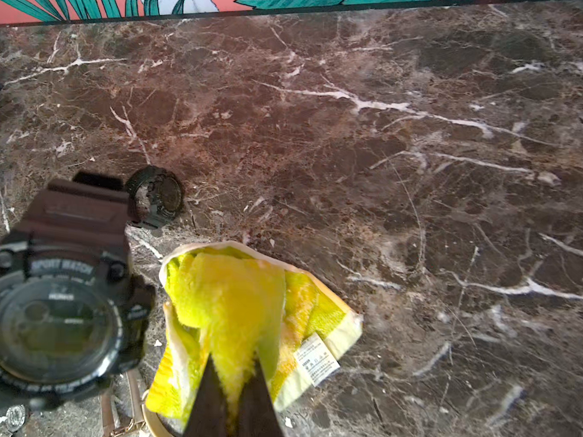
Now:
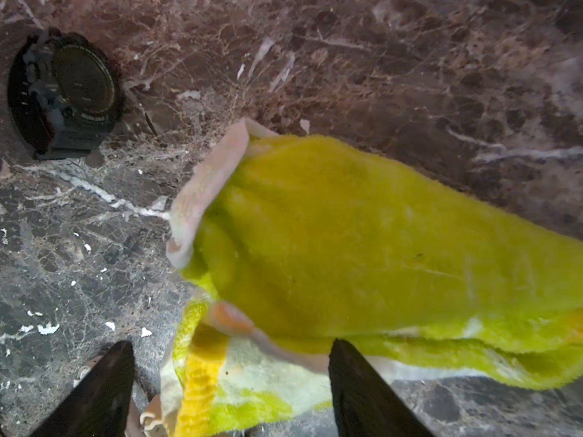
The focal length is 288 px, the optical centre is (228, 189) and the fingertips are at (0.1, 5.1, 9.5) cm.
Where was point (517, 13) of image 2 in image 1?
[369, 217]
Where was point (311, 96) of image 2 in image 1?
[277, 229]
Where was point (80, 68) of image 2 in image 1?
[169, 188]
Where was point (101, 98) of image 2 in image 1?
[173, 203]
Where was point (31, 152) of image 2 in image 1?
[128, 221]
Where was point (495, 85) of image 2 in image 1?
[358, 245]
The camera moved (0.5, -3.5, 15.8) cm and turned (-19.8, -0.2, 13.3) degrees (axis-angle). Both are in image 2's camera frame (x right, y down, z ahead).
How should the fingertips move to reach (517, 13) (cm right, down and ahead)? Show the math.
Match in image 1: (369, 217)
Lens distortion: small
Corrected for the turn = (369, 217) rotated by (19.8, 0.2, -13.3) degrees = (368, 81)
Disparity in x = 368 - 517 = -149 px
Pixels from centre = 368 - 228 = 140 px
Depth = (focal length · move right - pixels from centre · move ahead) / disparity = (288 · 0.5 - 140 · 15.8) / (-149) = (144 - 2212) / (-149) = -2068 / (-149) = 13.9 cm
Right of the camera ≈ 14.0 cm
Down from the camera ≈ -8.0 cm
From the fingertips = (right, down, depth) - fingertips = (14.0, -8.0, 13.9) - (0.1, 5.1, 9.5) = (13.9, -13.1, 4.4) cm
Would closing now pinch that exact spot? no
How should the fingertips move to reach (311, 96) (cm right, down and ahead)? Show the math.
Match in image 1: (277, 229)
Lens distortion: small
Corrected for the turn = (277, 229) rotated by (19.8, 0.2, -13.3) degrees = (275, 116)
Disparity in x = 275 - 311 = -36 px
Pixels from centre = 275 - 228 = 47 px
Depth = (focal length · move right - pixels from centre · move ahead) / disparity = (288 · 0.5 - 47 · 15.8) / (-36) = (144 - 742.6) / (-36) = -598.6 / (-36) = 16.6 cm
Right of the camera ≈ 4.8 cm
Down from the camera ≈ -5.0 cm
From the fingertips = (right, down, depth) - fingertips = (4.8, -5.0, 16.6) - (0.1, 5.1, 9.5) = (4.7, -10.1, 7.1) cm
Would closing now pinch that exact spot? no
